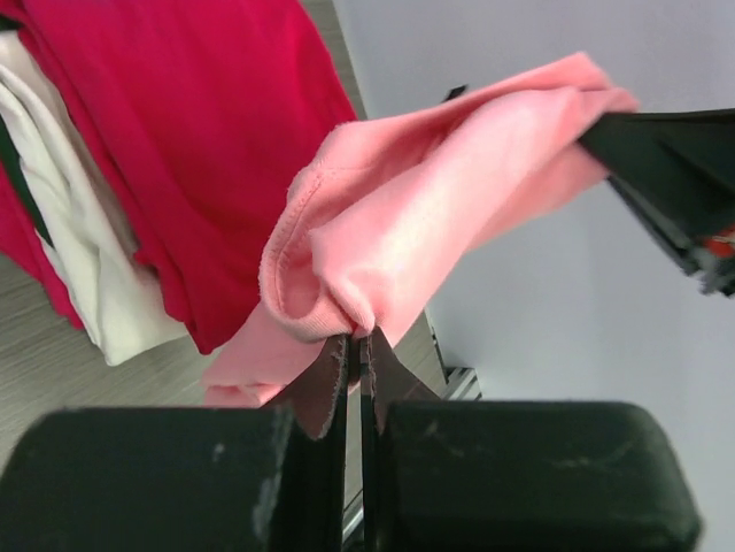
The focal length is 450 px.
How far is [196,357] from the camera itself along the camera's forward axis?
1.126ft

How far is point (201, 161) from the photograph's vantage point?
0.894 feet

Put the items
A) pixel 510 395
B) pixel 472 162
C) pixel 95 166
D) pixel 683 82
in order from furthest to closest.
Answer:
1. pixel 510 395
2. pixel 683 82
3. pixel 95 166
4. pixel 472 162

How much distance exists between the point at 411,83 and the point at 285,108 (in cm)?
24.9

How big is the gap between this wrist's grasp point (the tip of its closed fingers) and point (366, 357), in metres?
0.038

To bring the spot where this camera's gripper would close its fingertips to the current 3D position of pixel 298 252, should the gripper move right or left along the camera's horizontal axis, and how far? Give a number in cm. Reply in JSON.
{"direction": "left", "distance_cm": 2.0}

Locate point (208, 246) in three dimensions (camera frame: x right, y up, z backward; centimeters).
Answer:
(-9.4, 1.9, -26.5)

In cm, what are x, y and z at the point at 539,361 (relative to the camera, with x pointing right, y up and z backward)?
(22.2, -10.8, -58.5)

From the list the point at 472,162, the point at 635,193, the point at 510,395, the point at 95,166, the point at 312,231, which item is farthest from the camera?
the point at 510,395

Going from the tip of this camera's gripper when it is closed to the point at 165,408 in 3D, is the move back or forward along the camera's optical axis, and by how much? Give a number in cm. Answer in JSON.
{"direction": "back", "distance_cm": 11.6}

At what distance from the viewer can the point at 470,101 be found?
0.569ft

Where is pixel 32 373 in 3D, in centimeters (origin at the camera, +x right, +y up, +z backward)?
(-20.0, -5.6, -26.6)

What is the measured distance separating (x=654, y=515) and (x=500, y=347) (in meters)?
0.611

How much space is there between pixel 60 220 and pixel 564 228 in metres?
0.452

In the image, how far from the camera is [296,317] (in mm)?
135

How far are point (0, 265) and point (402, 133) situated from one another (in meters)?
0.247

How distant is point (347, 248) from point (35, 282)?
0.238m

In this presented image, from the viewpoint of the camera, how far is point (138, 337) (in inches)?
10.63

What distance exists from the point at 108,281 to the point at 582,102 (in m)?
0.262

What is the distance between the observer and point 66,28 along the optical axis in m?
0.218

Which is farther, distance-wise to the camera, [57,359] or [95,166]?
[57,359]

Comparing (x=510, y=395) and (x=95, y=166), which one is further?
(x=510, y=395)

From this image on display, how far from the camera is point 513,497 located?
0.099ft

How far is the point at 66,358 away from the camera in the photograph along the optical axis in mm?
279

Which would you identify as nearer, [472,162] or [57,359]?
[472,162]

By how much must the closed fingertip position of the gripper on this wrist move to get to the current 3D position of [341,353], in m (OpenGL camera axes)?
(-0.003, 0.000, 0.038)

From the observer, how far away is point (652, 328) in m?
0.476
